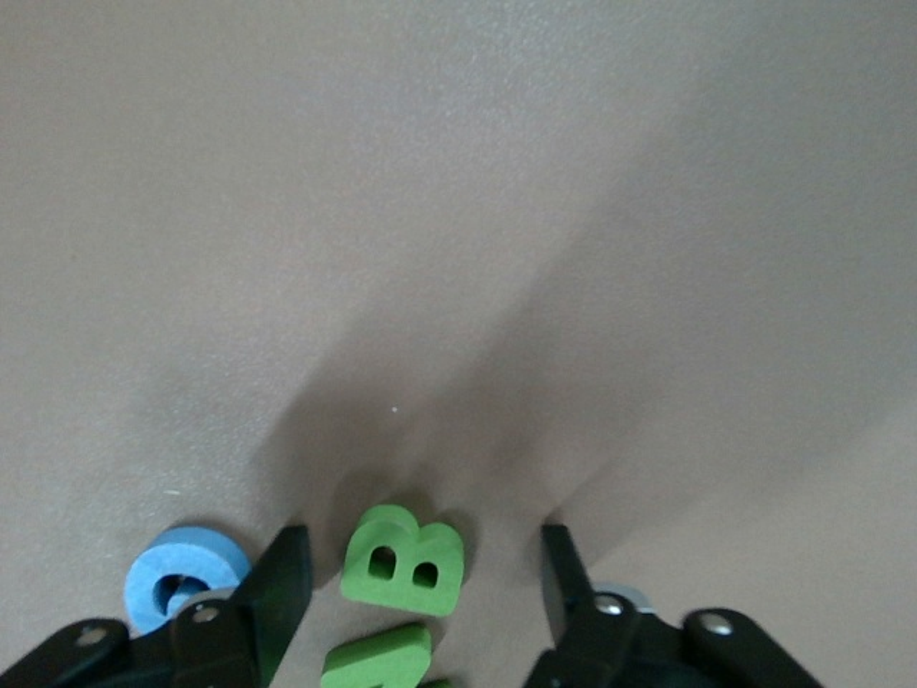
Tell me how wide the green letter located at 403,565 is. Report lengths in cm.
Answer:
3.1
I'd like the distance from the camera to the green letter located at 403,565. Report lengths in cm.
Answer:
14.7
